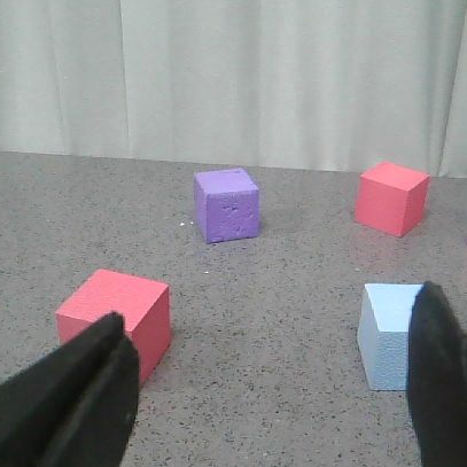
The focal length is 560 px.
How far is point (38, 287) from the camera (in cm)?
53.0
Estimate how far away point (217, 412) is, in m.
0.410
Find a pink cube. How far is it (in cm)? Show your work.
Pixel: (140, 298)
Opposite edges: (74, 292), (169, 341)
Apparent size = √((169 − 74)² + (341 − 292)²) = 107 px
Physical size ≈ 8.4 cm
Distance = focal length × physical size / apparent size = 560 × 8.4 / 107 = 44.0 cm
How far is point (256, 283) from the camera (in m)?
0.553
